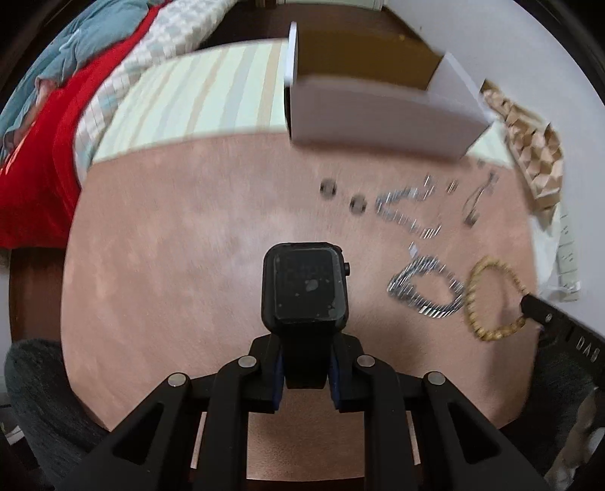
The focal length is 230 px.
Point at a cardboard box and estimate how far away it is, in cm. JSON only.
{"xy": [354, 89], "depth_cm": 11.7}
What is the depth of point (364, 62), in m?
0.179
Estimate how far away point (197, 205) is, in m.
0.178
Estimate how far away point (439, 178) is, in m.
0.188
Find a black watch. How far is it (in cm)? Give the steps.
Pixel: (305, 304)
Edge pixels: (261, 313), (347, 316)
Span in the image = √((347 - 261)² + (316 - 313)²) = 86 px
Actual span ≈ 3.1 cm
Depth = focal length · actual span / span in the image = 230 · 3.1 / 86 = 8.3 cm
